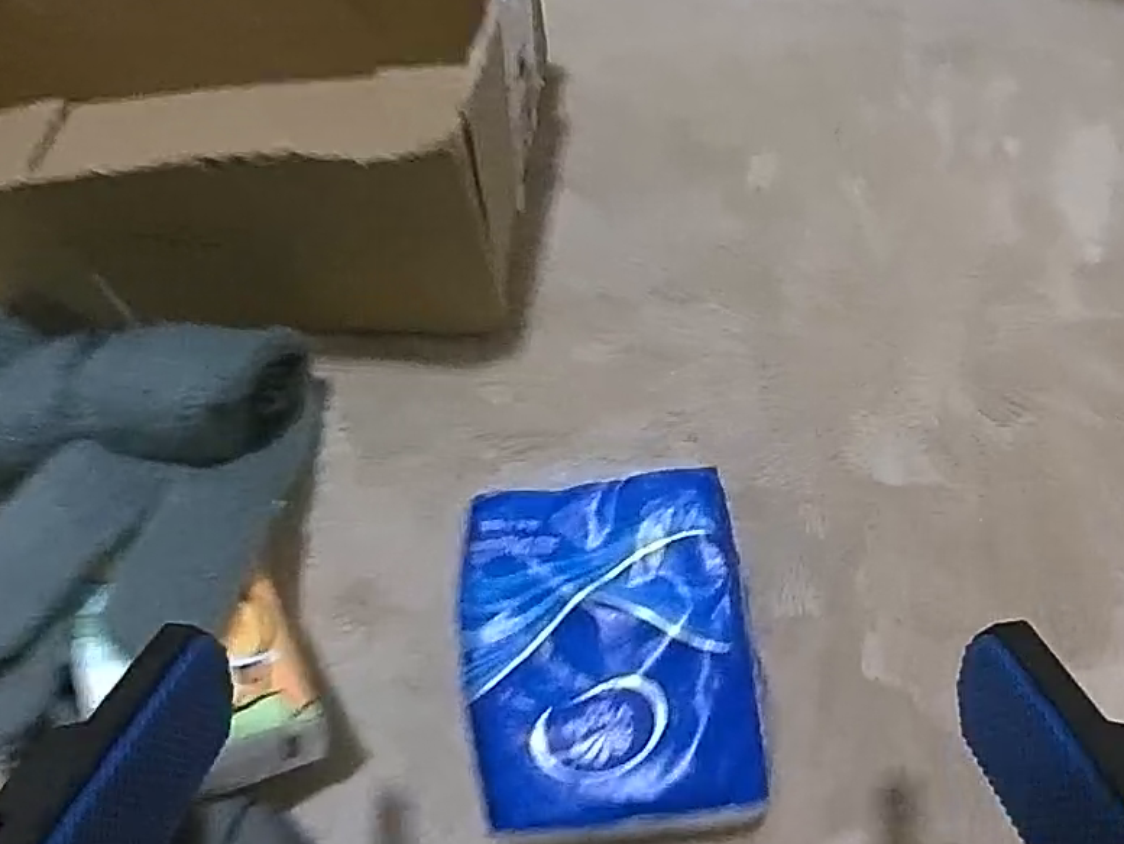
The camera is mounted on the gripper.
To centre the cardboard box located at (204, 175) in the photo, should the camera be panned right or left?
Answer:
left
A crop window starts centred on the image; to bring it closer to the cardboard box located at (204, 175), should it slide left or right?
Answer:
left
